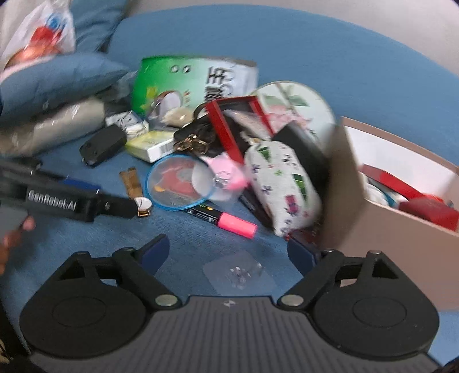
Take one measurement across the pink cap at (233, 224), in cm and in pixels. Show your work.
Physical size ≈ 4.2 cm
Opposite edges: (219, 219), (255, 232)
Apparent size = √((255 − 219)² + (232 − 219)²) = 38 px
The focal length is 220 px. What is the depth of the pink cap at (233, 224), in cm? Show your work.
Distance = focal length × physical size / apparent size = 220 × 4.2 / 38 = 24.3 cm
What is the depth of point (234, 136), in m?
0.296
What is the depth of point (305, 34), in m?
0.338
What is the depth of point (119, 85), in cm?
40.4
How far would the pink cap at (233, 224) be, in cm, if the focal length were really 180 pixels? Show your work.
Distance = focal length × physical size / apparent size = 180 × 4.2 / 38 = 19.9 cm
